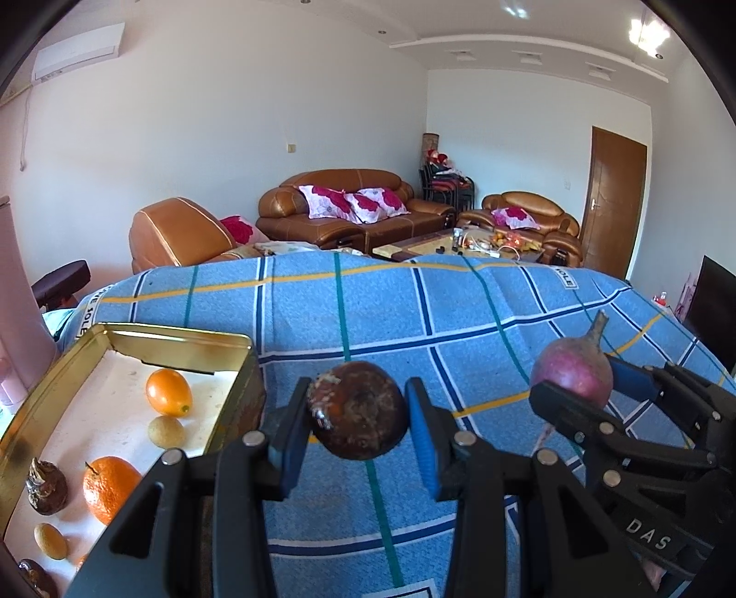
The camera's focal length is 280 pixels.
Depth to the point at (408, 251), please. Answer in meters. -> ~1.555 m
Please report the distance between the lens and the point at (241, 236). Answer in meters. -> ~1.669 m
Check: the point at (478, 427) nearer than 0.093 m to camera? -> no
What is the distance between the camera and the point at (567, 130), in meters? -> ~2.372 m
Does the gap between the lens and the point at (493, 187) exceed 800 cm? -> no
